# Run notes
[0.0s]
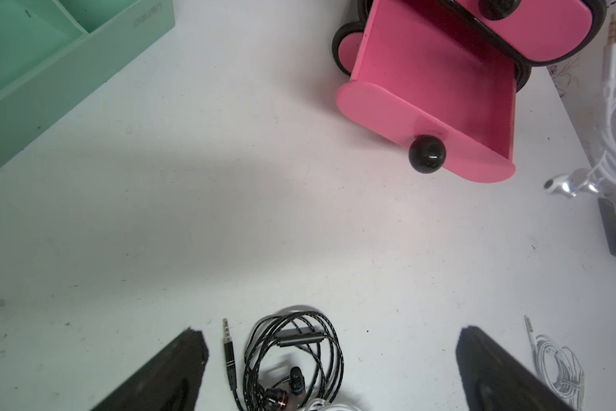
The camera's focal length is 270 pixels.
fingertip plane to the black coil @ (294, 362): 68 mm
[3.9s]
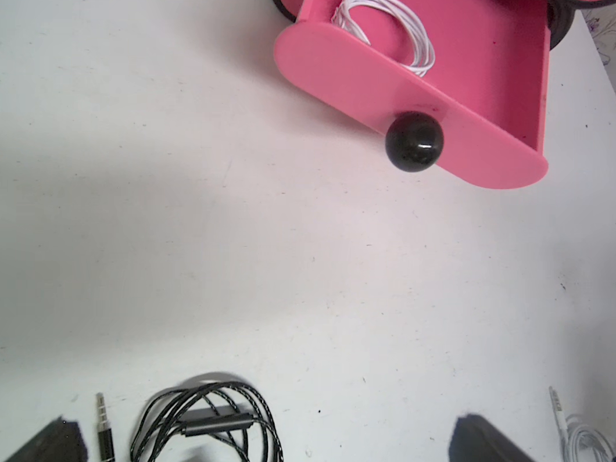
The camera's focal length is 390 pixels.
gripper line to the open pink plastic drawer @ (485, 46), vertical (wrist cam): up by 63 mm
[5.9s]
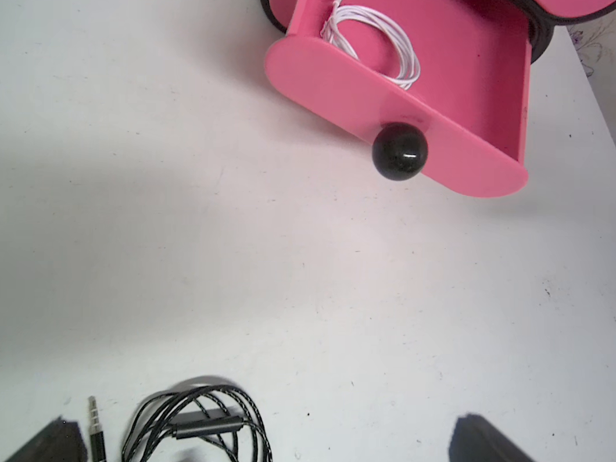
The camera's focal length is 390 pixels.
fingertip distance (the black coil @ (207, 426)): 125 mm
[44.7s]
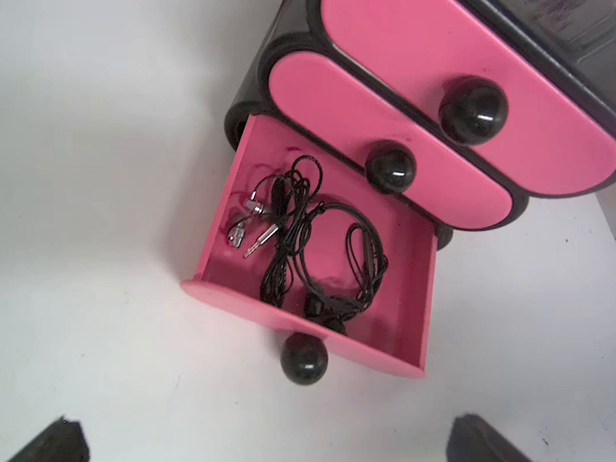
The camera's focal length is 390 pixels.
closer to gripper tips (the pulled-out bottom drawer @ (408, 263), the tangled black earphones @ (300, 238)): the tangled black earphones
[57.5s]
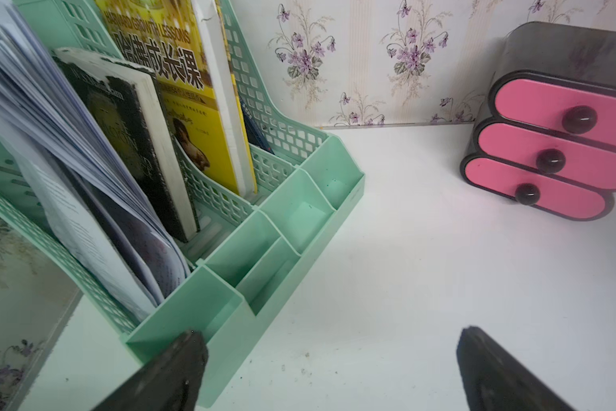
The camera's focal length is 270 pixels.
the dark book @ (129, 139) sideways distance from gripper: left by 236 mm
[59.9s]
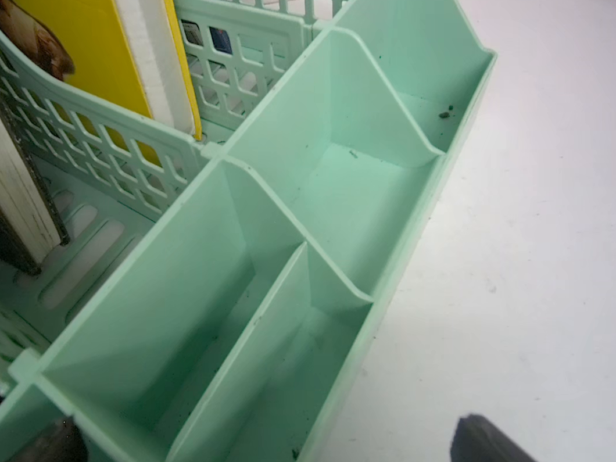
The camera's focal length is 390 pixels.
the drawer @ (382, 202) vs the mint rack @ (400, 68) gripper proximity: the drawer
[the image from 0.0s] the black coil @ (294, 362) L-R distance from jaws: left by 31 mm
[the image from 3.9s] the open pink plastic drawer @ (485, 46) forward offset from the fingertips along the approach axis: 240 mm
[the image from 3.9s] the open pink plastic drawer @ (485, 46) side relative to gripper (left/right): right
